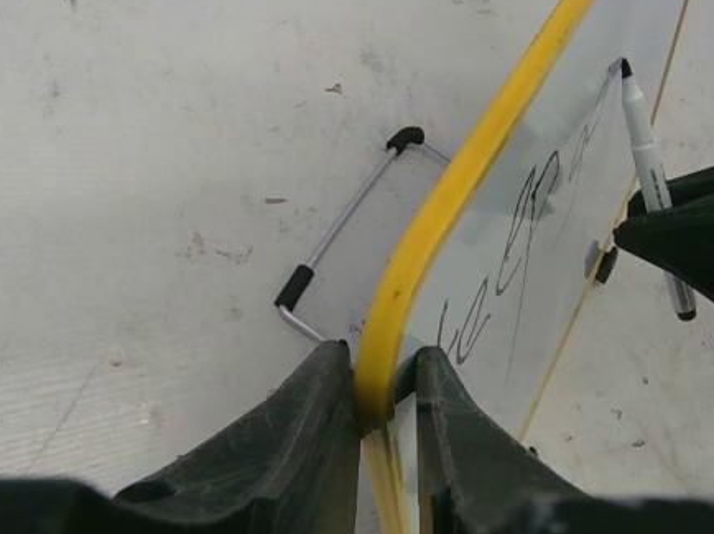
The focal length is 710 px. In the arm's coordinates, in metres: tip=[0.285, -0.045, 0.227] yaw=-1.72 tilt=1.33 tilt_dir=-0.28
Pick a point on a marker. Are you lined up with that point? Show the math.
Marker: at (635, 109)
Going straight down, the gripper lands at: (382, 359)
Offset right in the image: about 0.110 m
Offset up in the image: about 0.116 m
Image right, in the arm's axes = (cos(yaw), sin(yaw)) = (cos(-1.72), sin(-1.72)) = (-0.149, -0.989)
Image up, in the arm's axes = (-sin(yaw), cos(yaw)) = (0.989, -0.149)
Move = offset right * image right + offset up * image up = 0.110 * (-0.149, -0.989) + 0.116 * (0.989, -0.149) = (0.098, -0.126) m
New position = tip + move = (0.285, -0.045) + (0.098, -0.126) = (0.383, -0.171) m
Length of the move = sqrt(0.098^2 + (-0.126)^2) = 0.160 m
Lined up (within 0.02 m)? 0.160 >= 0.02, so no
